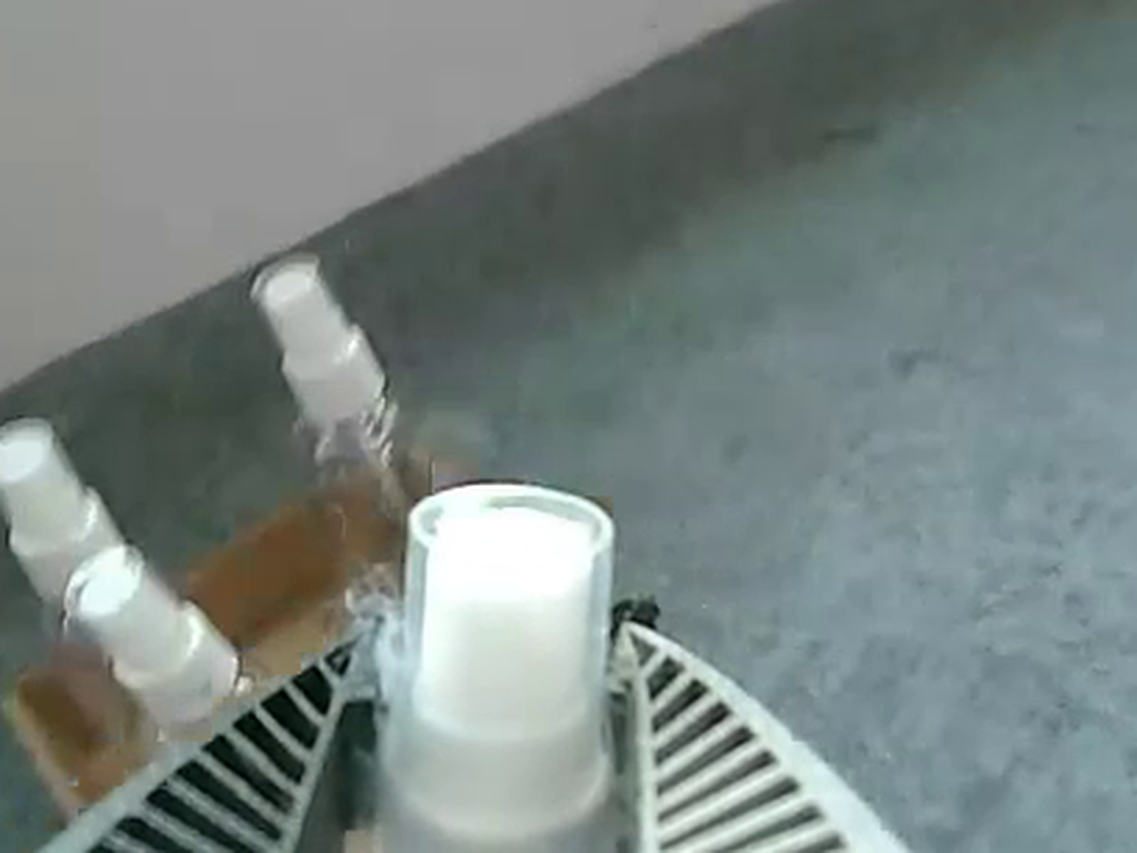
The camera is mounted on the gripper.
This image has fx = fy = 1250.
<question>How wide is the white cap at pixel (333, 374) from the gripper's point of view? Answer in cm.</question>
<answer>2.0 cm</answer>
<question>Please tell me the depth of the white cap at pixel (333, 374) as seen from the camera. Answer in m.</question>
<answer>0.324 m</answer>
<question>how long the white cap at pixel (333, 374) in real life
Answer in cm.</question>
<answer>4.5 cm</answer>
